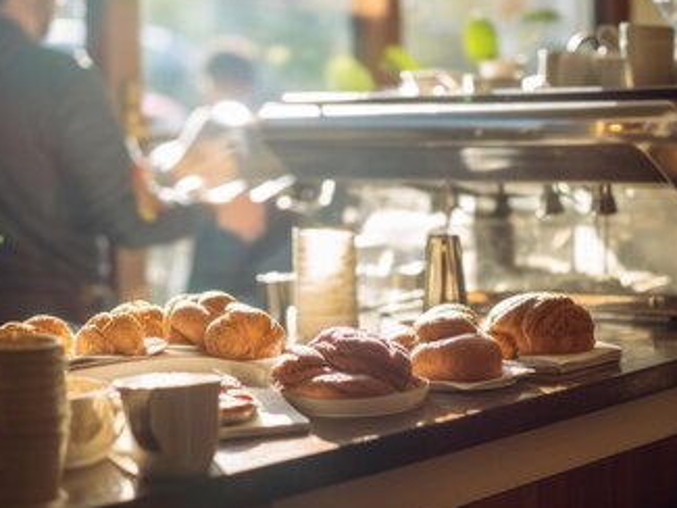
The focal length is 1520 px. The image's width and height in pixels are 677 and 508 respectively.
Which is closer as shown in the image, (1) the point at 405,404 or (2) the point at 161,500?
(2) the point at 161,500

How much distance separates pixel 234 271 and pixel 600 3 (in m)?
2.10

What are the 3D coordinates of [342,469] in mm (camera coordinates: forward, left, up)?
(1862, -5, -263)

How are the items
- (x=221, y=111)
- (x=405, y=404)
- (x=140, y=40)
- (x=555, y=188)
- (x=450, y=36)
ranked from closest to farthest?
(x=405, y=404), (x=555, y=188), (x=221, y=111), (x=140, y=40), (x=450, y=36)

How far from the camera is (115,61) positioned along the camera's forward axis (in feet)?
14.7

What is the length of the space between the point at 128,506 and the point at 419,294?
155 cm

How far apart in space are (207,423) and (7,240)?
175 cm

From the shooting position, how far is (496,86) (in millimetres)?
3326

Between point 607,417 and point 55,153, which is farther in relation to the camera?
point 55,153

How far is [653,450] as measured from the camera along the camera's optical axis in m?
2.55

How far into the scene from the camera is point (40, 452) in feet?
5.18

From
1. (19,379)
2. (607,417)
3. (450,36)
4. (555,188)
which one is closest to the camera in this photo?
(19,379)

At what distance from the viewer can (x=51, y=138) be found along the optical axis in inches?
131

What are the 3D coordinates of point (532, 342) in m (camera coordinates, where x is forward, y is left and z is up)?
(2.35, -0.30, -0.14)

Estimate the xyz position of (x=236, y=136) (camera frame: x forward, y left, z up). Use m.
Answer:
(3.66, 0.25, 0.28)

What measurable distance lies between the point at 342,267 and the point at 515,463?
0.52m

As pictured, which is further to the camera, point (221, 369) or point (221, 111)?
point (221, 111)

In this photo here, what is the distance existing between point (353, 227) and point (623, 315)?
78cm

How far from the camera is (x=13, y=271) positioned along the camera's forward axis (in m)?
3.36

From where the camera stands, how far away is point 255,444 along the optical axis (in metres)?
1.87

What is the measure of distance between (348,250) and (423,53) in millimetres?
2791

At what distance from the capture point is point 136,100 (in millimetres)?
4526

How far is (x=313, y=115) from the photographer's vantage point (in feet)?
10.7
